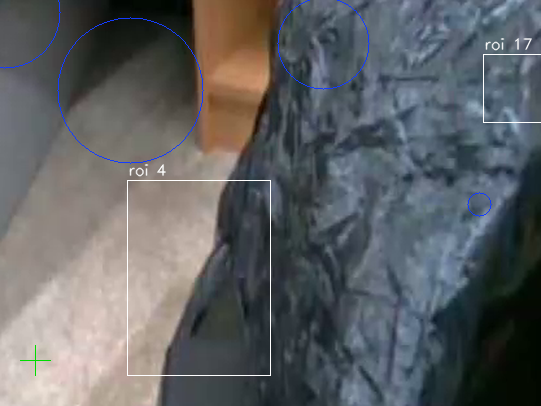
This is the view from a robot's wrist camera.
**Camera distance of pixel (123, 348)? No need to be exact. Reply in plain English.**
Estimated at 21 inches.

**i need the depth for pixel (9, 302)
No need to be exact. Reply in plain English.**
23 inches, roughly.

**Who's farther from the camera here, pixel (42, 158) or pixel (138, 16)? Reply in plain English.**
Pixel (138, 16) is deeper.

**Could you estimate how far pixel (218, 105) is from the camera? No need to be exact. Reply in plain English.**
About 30 inches from the camera.

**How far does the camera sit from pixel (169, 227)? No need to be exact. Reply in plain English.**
About 26 inches.

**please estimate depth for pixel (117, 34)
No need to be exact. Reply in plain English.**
I'd estimate 41 inches.

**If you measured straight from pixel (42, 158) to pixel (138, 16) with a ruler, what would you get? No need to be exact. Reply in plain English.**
Somewhere around 16 inches.

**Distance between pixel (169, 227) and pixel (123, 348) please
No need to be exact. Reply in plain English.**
Around 6 inches.

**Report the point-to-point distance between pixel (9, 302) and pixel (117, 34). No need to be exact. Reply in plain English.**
Straight line: 22 inches.

